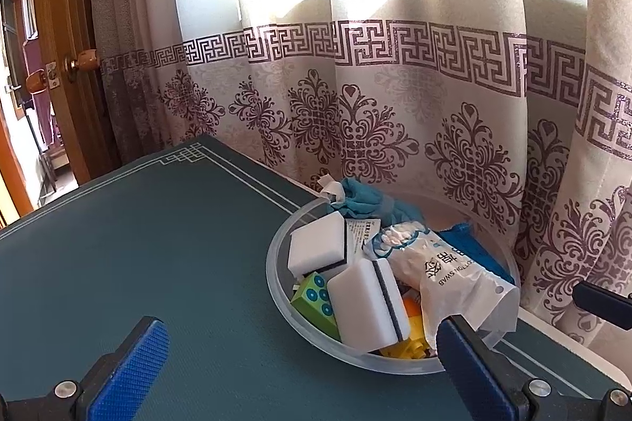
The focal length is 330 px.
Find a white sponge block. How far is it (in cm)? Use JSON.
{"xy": [365, 297], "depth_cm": 19.9}
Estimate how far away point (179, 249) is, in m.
0.34
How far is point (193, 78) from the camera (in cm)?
54.6
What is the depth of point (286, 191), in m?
0.43
